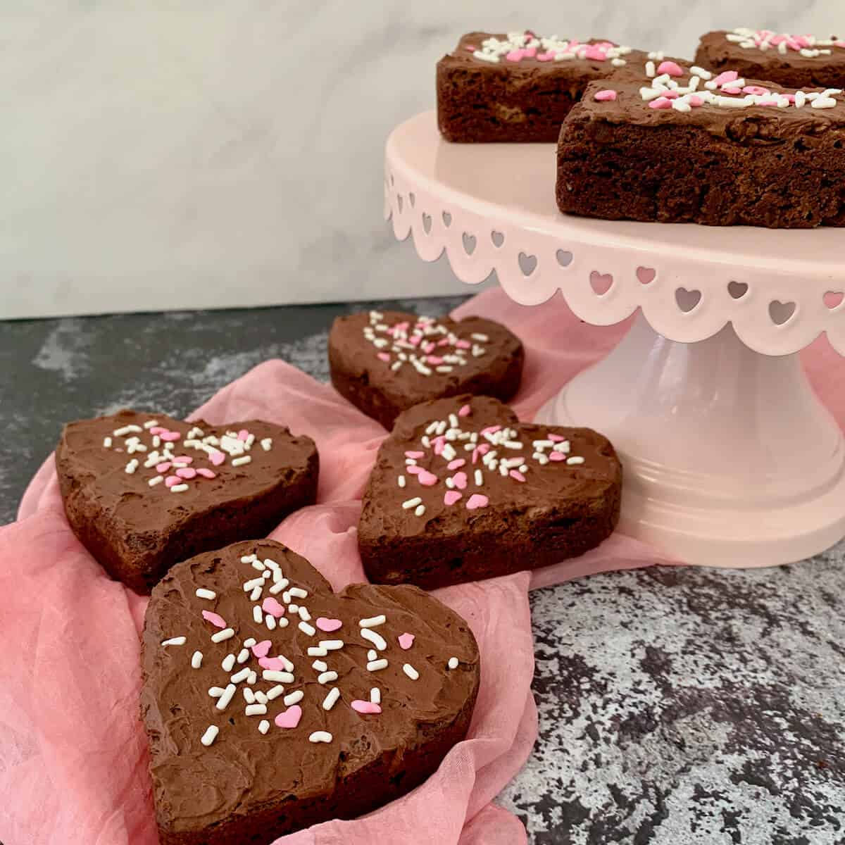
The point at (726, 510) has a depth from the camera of 44.5 centimetres.
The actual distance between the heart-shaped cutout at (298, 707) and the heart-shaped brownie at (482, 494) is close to 9.3 centimetres.
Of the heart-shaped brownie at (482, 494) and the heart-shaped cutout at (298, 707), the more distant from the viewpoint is the heart-shaped brownie.
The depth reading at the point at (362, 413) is 52.0 centimetres.
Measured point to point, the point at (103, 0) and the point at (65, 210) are 8.2 centimetres apart.
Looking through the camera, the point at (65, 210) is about 58.6 centimetres away.
